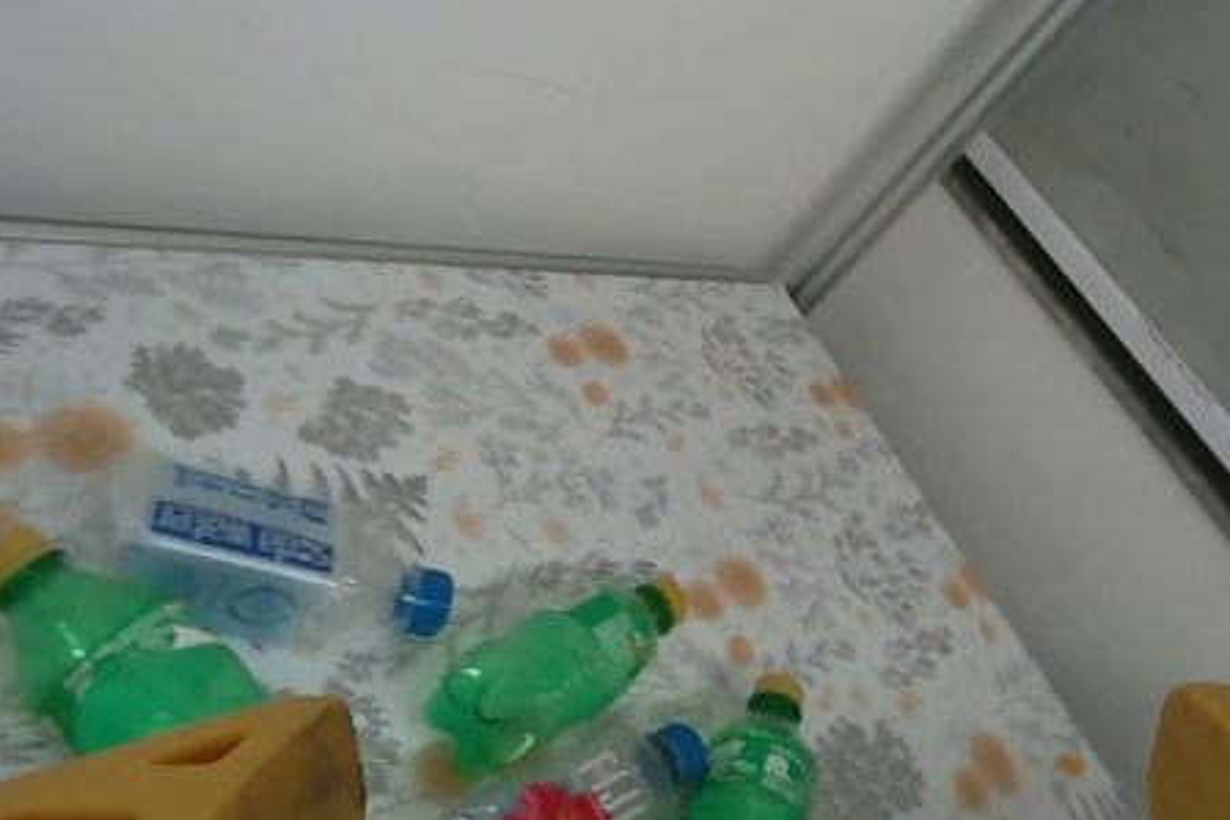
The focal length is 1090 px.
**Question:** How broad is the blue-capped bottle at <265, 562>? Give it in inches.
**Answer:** 3 inches.

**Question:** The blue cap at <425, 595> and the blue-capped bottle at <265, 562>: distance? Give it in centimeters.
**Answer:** 8 centimeters.

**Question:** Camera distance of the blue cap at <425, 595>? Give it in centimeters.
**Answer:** 51 centimeters.

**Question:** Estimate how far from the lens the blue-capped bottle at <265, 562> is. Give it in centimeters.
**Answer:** 45 centimeters.

